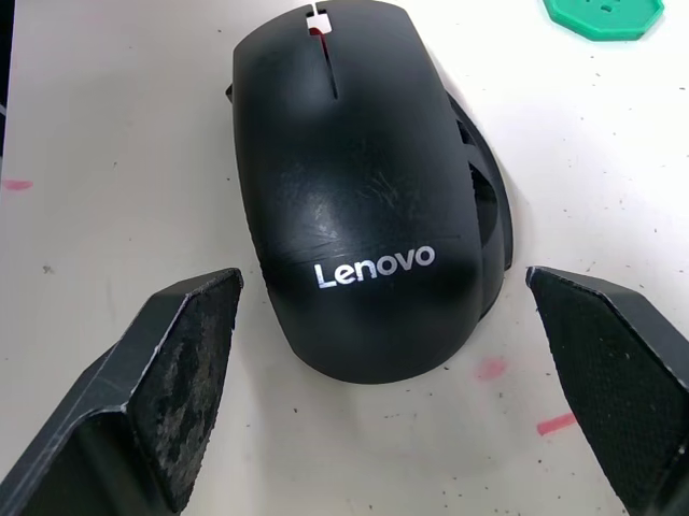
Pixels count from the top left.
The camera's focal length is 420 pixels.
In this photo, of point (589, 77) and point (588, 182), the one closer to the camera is point (588, 182).
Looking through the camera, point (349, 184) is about 3.9 inches away.
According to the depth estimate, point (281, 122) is 4.3 inches from the camera.
